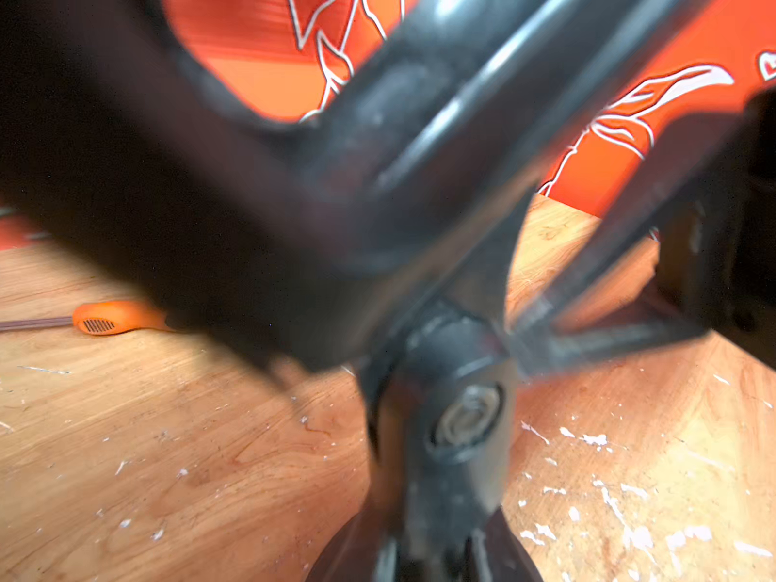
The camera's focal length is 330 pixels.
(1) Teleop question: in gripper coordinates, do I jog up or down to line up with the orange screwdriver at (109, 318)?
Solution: down
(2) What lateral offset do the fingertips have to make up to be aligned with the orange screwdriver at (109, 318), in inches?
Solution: 9.2 left
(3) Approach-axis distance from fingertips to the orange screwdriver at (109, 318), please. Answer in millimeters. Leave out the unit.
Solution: 139
